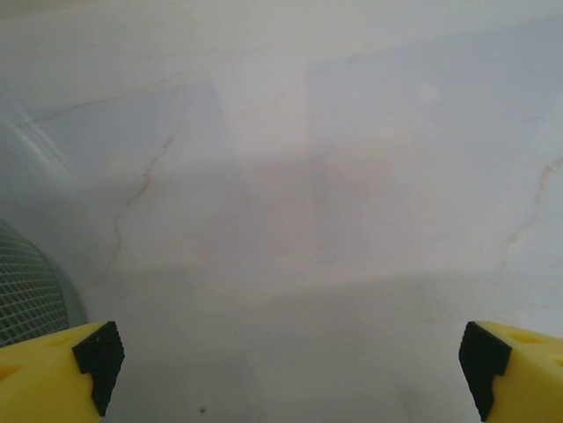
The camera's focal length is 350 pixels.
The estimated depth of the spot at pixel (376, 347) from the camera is 5.2 in.
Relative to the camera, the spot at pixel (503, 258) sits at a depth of 5.8 in.
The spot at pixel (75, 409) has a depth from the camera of 3.0 in.
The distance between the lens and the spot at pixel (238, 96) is 9.2 in.
